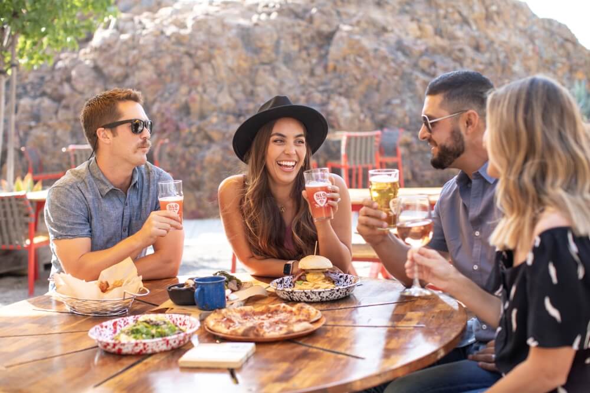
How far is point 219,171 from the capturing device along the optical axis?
13602 millimetres

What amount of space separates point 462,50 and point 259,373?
14.4 metres

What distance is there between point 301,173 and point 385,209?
1254 mm

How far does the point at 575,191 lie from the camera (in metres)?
1.74

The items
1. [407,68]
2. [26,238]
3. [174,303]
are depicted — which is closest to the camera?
[174,303]

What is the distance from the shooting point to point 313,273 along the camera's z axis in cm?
275

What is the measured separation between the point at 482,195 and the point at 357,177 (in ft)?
35.0

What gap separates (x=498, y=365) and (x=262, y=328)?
0.77m

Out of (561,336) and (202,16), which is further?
(202,16)

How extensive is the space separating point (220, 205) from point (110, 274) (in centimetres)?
102

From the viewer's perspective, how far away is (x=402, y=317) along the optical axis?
7.77ft

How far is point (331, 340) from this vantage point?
2.11 metres

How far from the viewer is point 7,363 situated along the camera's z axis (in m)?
2.02

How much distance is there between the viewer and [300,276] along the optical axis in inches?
109

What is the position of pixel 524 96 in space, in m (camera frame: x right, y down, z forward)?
(0.65, -0.28, 1.78)

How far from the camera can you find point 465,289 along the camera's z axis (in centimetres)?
219

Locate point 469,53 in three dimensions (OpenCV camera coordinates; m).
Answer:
(4.14, -3.39, 14.95)

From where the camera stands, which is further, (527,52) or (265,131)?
(527,52)

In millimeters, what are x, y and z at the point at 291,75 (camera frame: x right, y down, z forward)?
(-88, -2785, 14492)

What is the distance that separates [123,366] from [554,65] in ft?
54.4

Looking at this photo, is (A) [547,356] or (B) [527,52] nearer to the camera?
(A) [547,356]

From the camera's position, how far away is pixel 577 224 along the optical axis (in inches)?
65.0

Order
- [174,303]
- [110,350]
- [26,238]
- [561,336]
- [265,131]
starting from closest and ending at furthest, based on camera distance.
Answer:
[561,336] < [110,350] < [174,303] < [265,131] < [26,238]
